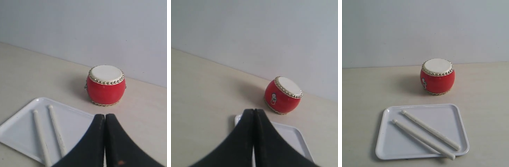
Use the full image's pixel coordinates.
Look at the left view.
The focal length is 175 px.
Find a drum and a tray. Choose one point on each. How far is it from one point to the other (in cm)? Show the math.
Drum: at (106, 85), depth ≈ 53.5 cm
Tray: at (15, 129), depth ≈ 48.7 cm
Gap across the image ≈ 27.8 cm
Depth gap = 53.5 − 48.7 = 4.8 cm
Distance = √(gap across the image² + depth gap²) = √(27.8² + 4.8²) = 28.2 cm
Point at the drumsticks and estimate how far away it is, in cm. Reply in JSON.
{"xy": [56, 130], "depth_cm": 48.9}
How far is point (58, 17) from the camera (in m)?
0.75
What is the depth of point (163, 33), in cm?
60.2
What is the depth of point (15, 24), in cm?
87.3
